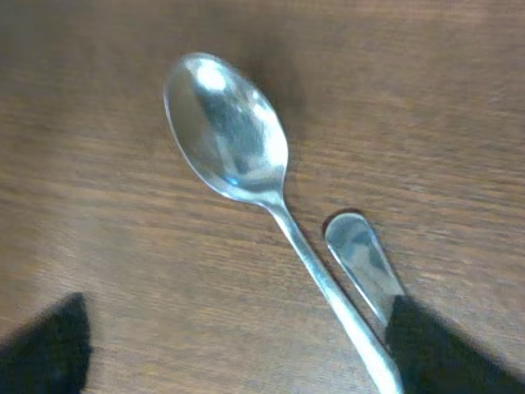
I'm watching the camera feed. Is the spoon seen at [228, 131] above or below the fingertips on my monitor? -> above
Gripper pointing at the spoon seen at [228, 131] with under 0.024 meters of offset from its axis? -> yes
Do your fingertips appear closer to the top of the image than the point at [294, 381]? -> yes
